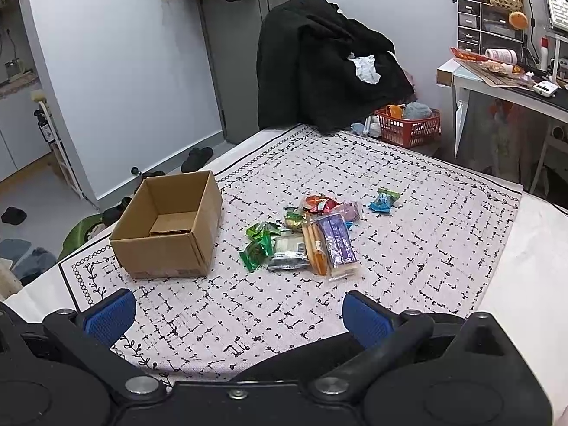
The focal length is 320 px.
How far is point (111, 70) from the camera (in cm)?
139.1
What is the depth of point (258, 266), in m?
0.53
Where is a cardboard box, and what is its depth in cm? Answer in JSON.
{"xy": [159, 209], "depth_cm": 69.6}
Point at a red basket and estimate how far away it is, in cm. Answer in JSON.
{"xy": [402, 133], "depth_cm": 74.0}
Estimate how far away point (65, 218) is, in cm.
162.4
